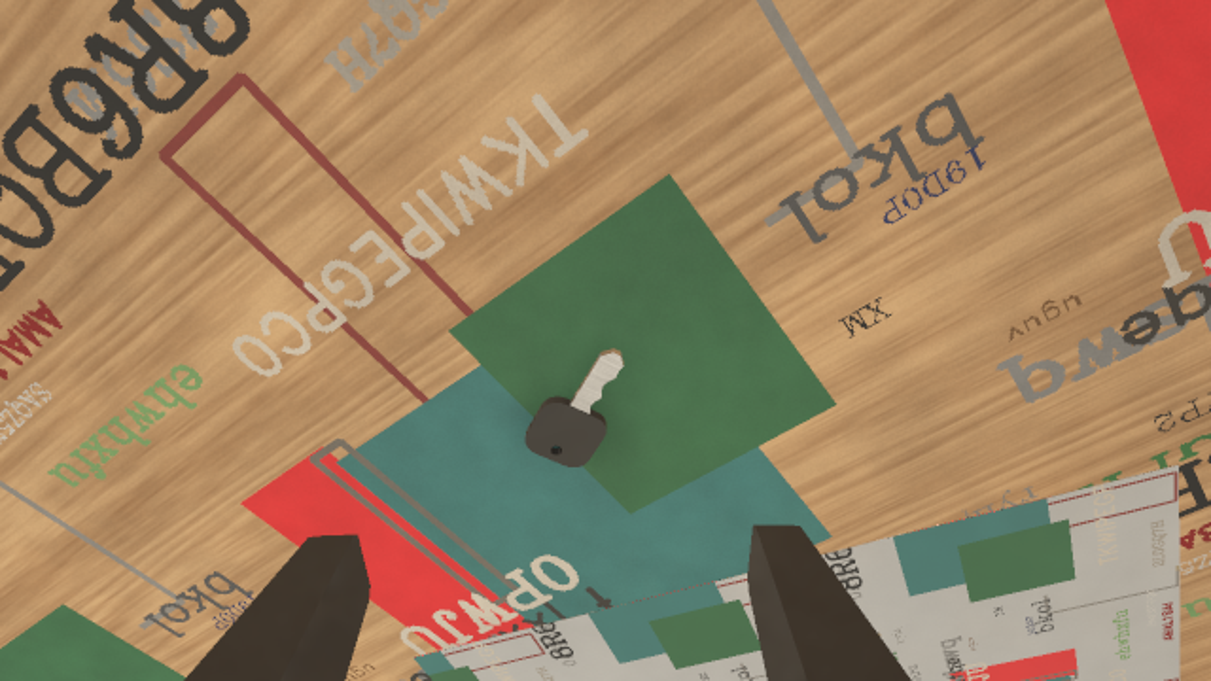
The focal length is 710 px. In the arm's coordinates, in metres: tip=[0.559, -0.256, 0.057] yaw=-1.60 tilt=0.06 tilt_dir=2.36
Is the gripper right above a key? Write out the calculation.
Key: at (574, 417)
Where the gripper would land: (589, 258)
Gap right in the picture ≈ -0.006 m
Gap up in the picture ≈ -0.055 m
Picture right, in the arm's axes = (cos(yaw), sin(yaw)) = (cos(-1.60), sin(-1.60)) = (-0.029, -1.000)
Picture up, in the arm's axes = (-sin(yaw), cos(yaw)) = (1.000, -0.029)
Move = gap right × picture right + gap up × picture up = -0.006 × (-0.029, -1.000) + (-0.055) × (1.000, -0.029) = (-0.055, 0.008) m
New position = tip + move = (0.559, -0.256) + (-0.055, 0.008) = (0.504, -0.248) m
Length of the move = √((-0.055)² + 0.008²) = 0.056 m
Lined up (within 0.02 m)? 0.056 ≥ 0.02, so no
